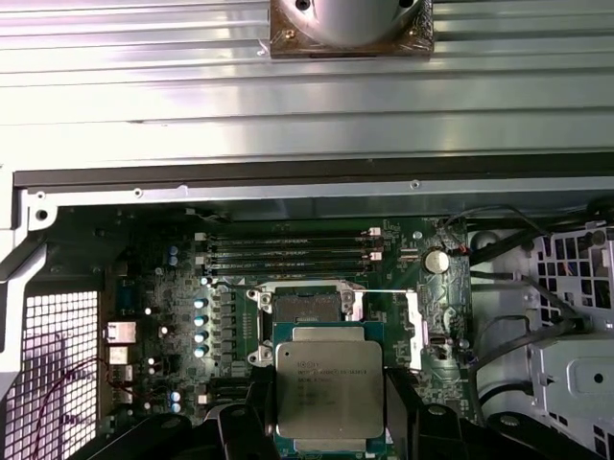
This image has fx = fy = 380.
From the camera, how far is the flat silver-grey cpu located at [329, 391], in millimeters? 151 mm.
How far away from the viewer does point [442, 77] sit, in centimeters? 36.5 cm.
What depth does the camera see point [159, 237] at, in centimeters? 33.7 cm.
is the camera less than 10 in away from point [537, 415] No.
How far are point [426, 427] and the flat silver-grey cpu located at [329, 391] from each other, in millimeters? 60 mm.
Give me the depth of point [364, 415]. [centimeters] 15.0 cm.
